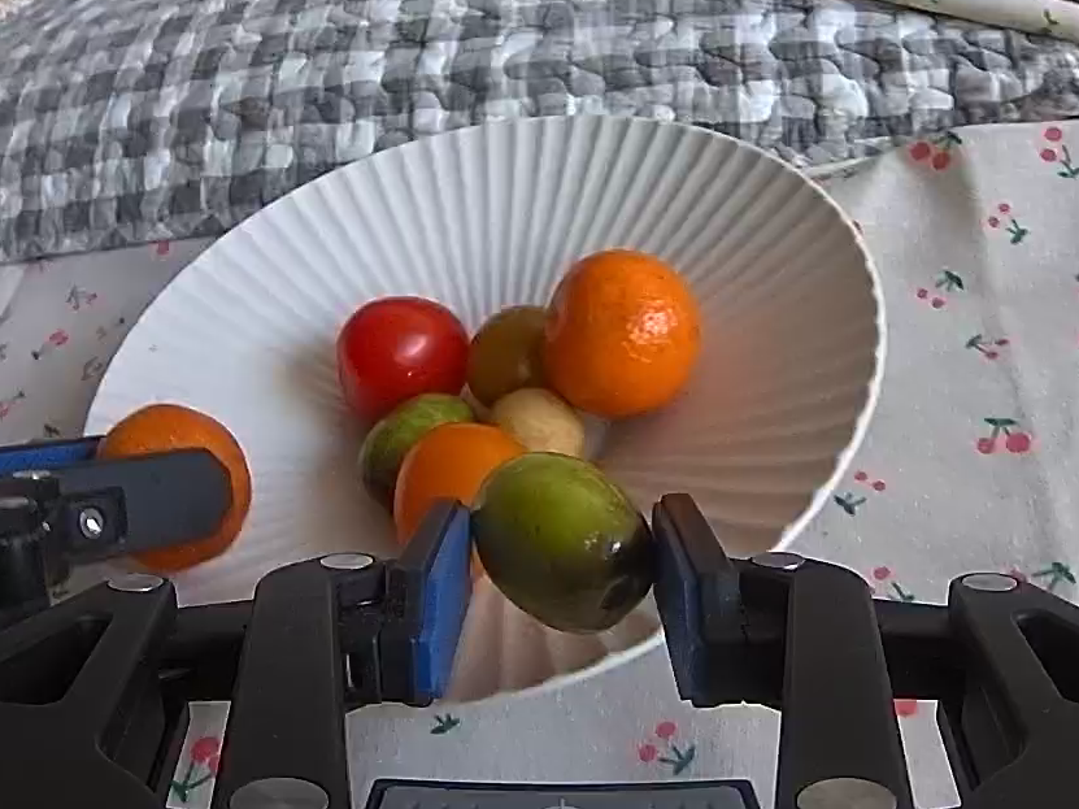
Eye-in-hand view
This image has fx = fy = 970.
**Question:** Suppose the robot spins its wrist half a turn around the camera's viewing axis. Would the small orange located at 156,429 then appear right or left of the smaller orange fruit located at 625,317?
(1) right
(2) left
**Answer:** (1)

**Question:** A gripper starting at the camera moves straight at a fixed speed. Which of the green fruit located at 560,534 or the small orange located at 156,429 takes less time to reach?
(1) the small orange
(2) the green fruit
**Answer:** (2)

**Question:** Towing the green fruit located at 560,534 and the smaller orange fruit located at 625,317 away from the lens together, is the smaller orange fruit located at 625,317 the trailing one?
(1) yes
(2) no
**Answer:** (2)

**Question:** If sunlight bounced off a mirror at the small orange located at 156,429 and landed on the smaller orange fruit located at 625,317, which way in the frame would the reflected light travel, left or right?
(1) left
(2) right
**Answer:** (2)

